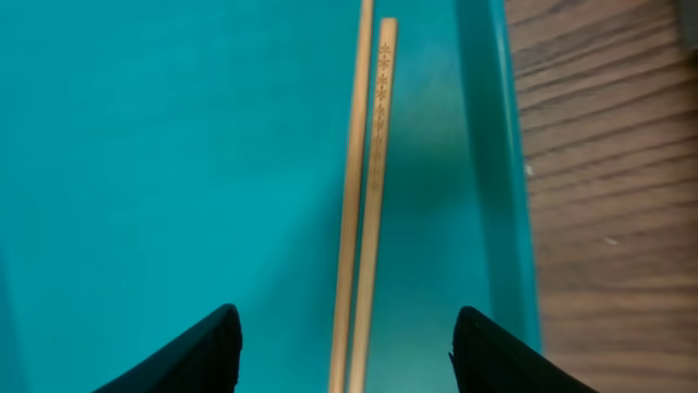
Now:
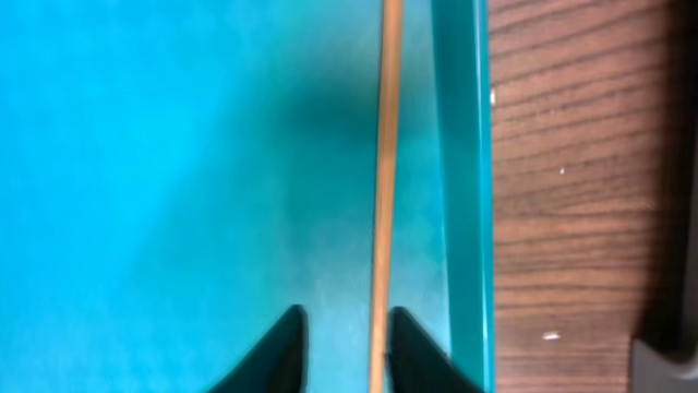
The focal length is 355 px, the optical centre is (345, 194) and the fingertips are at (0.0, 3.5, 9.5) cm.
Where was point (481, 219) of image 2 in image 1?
[524, 290]
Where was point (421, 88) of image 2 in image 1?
[459, 164]
